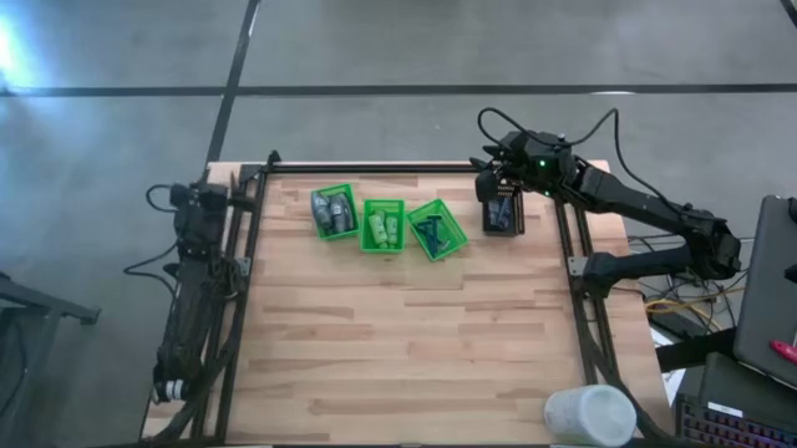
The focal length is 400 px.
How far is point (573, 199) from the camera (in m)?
0.701
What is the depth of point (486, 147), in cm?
87.4
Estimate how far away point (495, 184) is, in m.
0.791
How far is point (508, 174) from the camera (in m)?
0.797
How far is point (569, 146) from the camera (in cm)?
67.1
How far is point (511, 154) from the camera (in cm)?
73.6
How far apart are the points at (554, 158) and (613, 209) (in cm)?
14.9
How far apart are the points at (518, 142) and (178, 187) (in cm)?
74.1
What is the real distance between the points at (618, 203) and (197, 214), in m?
0.808
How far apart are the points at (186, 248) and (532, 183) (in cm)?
73.0
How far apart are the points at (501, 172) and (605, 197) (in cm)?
20.2
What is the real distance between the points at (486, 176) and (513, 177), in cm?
6.0
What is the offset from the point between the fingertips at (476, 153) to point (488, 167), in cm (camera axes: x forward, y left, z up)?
-7.0, -1.2, -4.0
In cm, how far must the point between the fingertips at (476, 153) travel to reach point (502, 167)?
9.0
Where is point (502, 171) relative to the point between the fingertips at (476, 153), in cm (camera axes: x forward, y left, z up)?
-6.7, -4.0, -4.7
